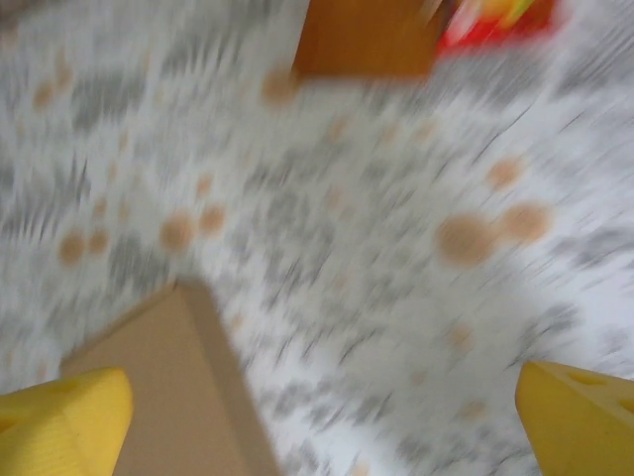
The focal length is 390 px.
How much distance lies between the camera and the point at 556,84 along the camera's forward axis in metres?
0.272

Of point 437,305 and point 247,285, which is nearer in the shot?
point 437,305

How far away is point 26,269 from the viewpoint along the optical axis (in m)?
0.448

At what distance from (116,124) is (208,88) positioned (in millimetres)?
129

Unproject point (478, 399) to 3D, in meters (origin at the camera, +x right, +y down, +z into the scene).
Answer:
(0.103, 0.105, 0.249)

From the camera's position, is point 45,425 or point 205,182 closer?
point 45,425

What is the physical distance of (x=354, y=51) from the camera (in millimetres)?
321

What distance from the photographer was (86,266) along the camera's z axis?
411 mm

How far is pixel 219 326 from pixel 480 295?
0.673 feet

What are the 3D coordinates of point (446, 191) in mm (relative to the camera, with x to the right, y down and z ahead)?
(93, -34, 285)

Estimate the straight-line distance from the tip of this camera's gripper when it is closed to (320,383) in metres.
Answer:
0.210

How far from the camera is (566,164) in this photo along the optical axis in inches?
10.20

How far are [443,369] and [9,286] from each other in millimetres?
492

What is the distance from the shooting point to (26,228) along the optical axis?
46.4 centimetres

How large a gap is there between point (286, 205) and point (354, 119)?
0.093 metres

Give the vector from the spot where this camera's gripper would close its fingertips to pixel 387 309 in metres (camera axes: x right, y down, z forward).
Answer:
(0.048, 0.017, 0.190)

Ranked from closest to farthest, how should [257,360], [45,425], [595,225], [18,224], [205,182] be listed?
[45,425] < [595,225] < [257,360] < [205,182] < [18,224]

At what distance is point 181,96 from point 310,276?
0.818 feet

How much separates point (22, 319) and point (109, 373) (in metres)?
0.454

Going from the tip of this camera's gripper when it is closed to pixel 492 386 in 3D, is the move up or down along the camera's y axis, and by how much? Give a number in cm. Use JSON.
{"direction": "down", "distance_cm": 6.0}

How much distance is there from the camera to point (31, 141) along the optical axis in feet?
1.633

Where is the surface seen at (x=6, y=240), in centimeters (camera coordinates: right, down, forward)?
(-38.8, 0.3, 47.3)

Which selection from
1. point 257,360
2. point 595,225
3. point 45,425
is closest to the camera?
point 45,425

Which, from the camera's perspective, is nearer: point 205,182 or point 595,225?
point 595,225

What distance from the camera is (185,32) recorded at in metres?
0.430

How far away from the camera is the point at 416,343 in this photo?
0.271 m

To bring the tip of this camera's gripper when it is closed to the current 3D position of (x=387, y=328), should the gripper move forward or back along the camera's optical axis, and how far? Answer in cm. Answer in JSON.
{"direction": "forward", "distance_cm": 18.7}
